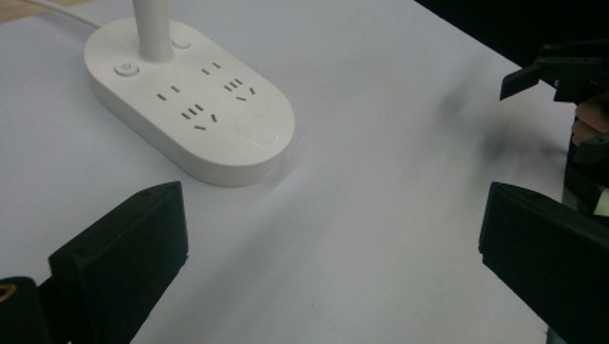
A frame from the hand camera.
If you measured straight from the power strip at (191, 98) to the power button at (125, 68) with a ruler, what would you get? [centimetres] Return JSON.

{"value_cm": 5}

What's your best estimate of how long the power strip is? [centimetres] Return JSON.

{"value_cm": 17}

